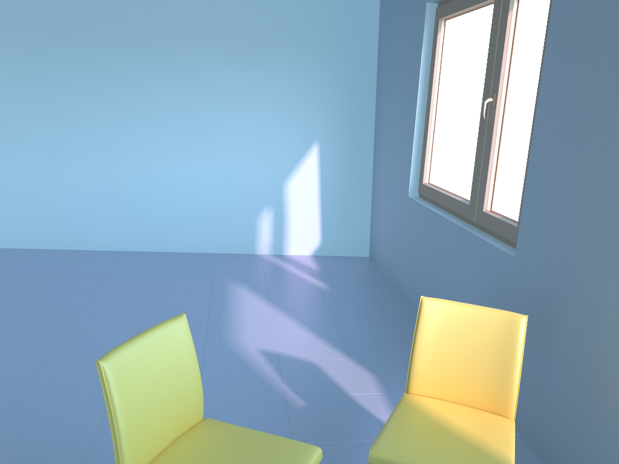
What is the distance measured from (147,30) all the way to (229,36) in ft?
2.13

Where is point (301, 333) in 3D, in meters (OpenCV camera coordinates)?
(-0.04, 0.60, 3.14)

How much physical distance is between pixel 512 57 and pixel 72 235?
367 centimetres

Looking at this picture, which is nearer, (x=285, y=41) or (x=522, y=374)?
(x=522, y=374)

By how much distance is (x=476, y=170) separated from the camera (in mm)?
2831

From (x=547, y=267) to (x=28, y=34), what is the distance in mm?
4138

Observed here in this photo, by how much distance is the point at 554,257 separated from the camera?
2045 mm

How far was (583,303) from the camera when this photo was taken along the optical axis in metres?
1.87

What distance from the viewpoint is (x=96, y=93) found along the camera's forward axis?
14.2 feet

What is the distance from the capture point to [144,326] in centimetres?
313

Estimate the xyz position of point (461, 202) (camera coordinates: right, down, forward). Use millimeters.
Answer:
(852, -164, 3004)

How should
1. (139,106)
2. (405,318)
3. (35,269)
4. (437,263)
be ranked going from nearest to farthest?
(437,263) → (405,318) → (35,269) → (139,106)

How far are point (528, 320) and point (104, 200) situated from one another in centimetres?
352

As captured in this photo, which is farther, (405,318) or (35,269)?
(35,269)

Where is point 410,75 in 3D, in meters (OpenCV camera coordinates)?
(0.71, -1.09, 3.73)

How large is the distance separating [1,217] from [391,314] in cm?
329

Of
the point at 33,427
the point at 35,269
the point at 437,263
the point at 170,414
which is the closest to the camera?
the point at 170,414

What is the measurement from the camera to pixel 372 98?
4.64m

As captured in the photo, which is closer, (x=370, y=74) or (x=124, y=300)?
(x=124, y=300)

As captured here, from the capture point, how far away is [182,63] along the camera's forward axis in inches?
173

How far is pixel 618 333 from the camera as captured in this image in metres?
1.70

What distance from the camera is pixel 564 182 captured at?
1.99 m

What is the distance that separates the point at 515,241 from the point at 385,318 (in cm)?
121
